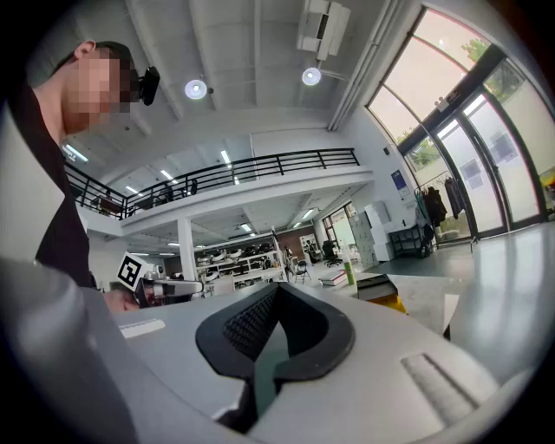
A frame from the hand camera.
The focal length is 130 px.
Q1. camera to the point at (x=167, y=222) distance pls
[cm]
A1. about 268.6 centimeters

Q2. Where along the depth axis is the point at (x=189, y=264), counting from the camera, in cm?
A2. about 246.8 centimeters

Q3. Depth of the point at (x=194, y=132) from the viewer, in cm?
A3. about 342.1 centimeters

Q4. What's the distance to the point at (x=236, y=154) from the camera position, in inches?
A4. about 188.8 inches

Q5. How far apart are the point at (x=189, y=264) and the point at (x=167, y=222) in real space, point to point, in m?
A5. about 1.242 meters

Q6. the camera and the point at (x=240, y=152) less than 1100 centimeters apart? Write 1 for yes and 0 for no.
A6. 1

